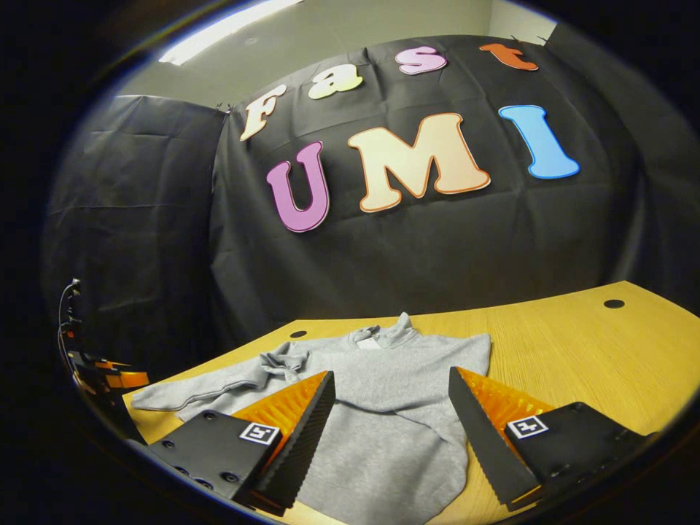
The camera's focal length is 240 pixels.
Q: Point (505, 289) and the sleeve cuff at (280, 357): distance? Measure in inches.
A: about 23.3 in
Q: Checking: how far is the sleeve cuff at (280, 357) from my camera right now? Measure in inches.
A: about 17.5 in
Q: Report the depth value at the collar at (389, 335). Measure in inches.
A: about 19.2 in
